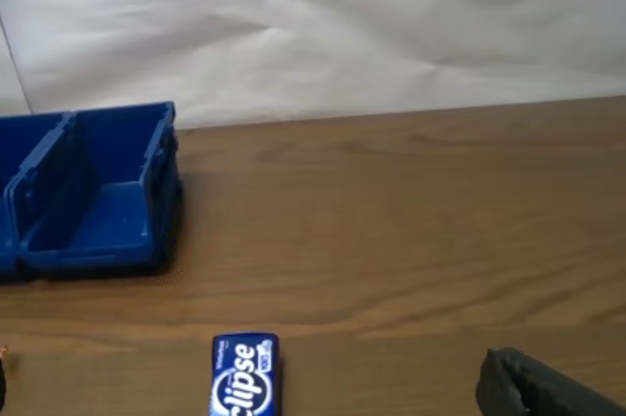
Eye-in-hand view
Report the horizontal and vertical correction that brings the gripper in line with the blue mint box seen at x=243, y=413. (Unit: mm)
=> The lateral and vertical move bringing the gripper in line with the blue mint box seen at x=243, y=413 is 3 mm to the left and 146 mm down.
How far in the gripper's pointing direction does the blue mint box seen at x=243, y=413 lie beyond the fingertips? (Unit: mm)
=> Along the tool axis, the blue mint box seen at x=243, y=413 sits beyond the tool tip by 99 mm.
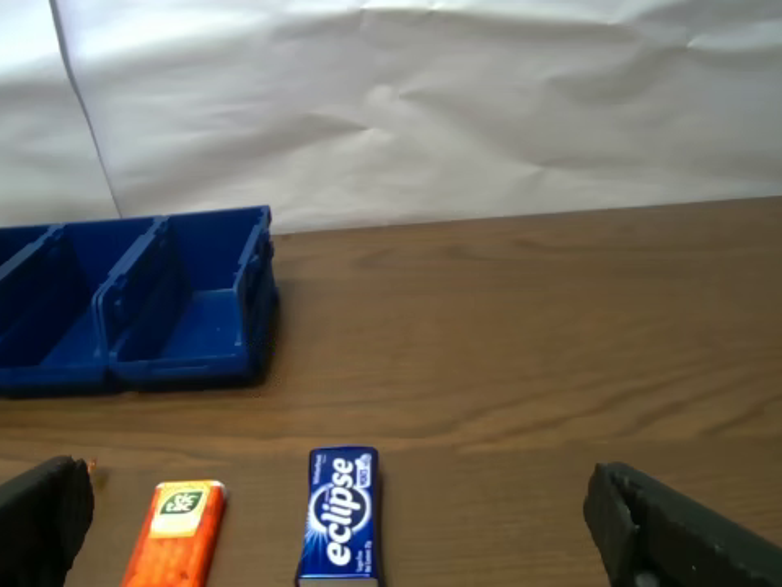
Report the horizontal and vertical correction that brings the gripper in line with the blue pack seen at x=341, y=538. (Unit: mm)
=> The lateral and vertical move bringing the gripper in line with the blue pack seen at x=341, y=538 is 3 mm to the left and 146 mm down.
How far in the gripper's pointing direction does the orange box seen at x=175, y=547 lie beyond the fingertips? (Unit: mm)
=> Along the tool axis, the orange box seen at x=175, y=547 sits beyond the tool tip by 100 mm.
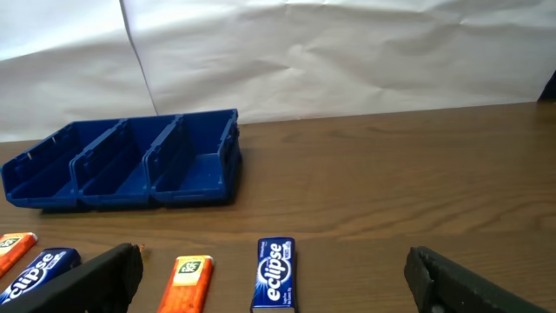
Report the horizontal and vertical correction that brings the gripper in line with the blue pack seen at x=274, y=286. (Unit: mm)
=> The lateral and vertical move bringing the gripper in line with the blue pack seen at x=274, y=286 is 3 mm to the left and 145 mm down.
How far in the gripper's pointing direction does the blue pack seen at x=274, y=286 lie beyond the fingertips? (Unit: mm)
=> Along the tool axis, the blue pack seen at x=274, y=286 sits beyond the tool tip by 95 mm.
